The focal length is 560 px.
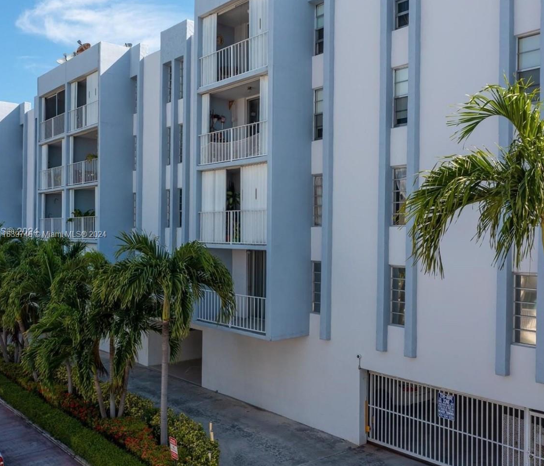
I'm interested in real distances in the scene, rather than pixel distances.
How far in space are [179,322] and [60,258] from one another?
22.0ft

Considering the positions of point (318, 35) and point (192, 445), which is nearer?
point (192, 445)

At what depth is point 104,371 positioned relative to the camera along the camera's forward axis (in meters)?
15.4

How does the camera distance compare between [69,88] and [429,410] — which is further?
[69,88]

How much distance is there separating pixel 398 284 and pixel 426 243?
6.62 metres

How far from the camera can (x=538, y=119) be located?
765 centimetres

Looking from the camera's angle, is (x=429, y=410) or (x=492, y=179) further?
(x=429, y=410)

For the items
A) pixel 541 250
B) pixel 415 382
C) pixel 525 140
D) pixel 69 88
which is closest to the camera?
pixel 525 140

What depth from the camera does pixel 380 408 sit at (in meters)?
15.0

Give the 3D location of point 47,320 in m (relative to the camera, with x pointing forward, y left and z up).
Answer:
(14.36, 5.73, -2.23)

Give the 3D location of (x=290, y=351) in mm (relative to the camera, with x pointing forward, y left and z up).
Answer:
(17311, -585, -3671)

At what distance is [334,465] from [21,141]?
1220 inches

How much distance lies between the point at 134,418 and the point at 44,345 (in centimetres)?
303

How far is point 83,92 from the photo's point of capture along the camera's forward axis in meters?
28.4

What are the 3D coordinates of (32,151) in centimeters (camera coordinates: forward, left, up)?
(3419, 1454, 494)

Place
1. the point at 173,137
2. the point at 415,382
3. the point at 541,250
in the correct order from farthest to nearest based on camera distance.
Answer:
the point at 173,137
the point at 415,382
the point at 541,250

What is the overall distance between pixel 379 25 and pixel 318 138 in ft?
11.9

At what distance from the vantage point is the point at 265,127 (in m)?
16.4

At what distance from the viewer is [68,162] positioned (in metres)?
27.5

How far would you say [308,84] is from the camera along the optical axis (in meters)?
16.8

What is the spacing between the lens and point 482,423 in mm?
12791

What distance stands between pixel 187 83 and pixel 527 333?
1495 cm

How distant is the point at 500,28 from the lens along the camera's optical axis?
12078 mm
